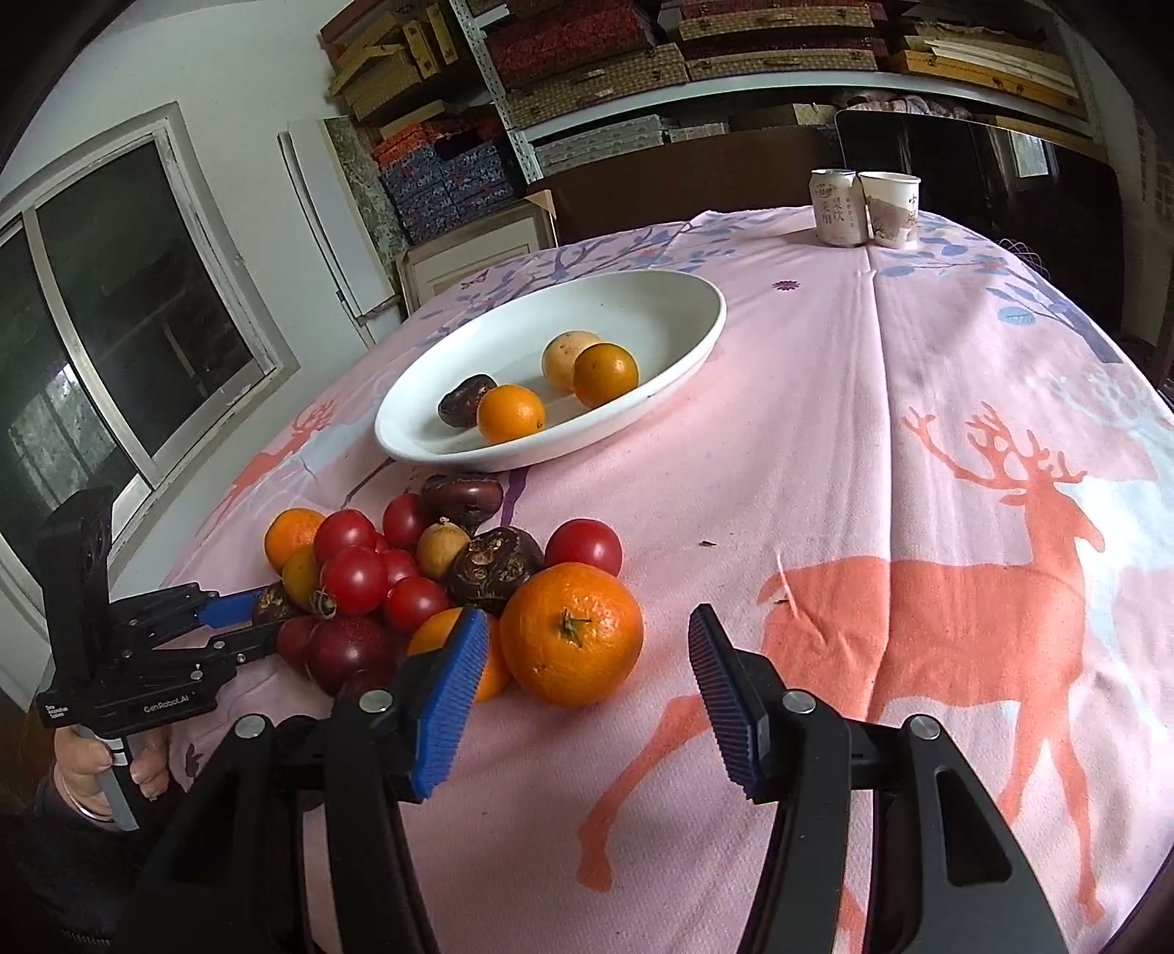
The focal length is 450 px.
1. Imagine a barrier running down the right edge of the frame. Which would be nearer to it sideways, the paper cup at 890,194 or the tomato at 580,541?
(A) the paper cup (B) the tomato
(A) the paper cup
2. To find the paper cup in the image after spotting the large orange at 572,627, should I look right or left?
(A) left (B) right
(B) right
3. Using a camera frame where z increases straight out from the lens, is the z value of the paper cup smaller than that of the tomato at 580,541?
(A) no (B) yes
(A) no
